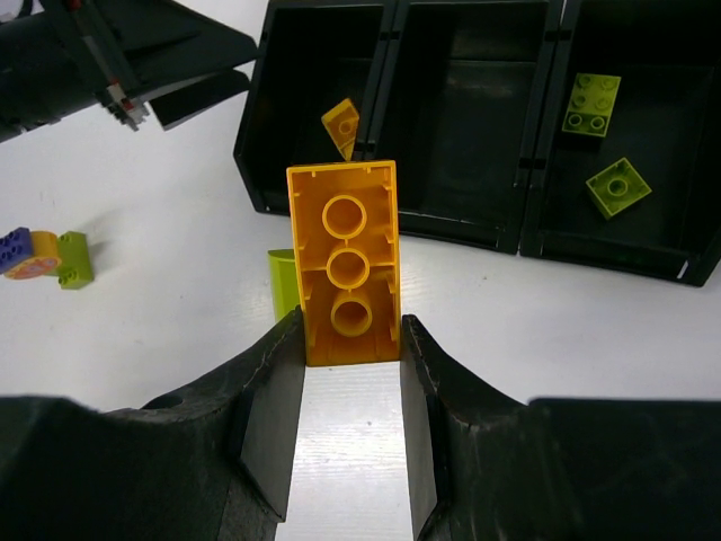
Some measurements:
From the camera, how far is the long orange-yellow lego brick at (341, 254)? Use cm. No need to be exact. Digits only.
14
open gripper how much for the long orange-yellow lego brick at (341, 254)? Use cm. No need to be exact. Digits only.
3
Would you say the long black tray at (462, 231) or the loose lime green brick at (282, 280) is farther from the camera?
long black tray
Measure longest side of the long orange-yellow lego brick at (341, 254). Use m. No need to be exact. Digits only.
0.06
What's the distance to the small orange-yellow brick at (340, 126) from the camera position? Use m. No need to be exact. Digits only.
0.40
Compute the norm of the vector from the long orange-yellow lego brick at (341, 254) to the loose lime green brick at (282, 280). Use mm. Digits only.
32
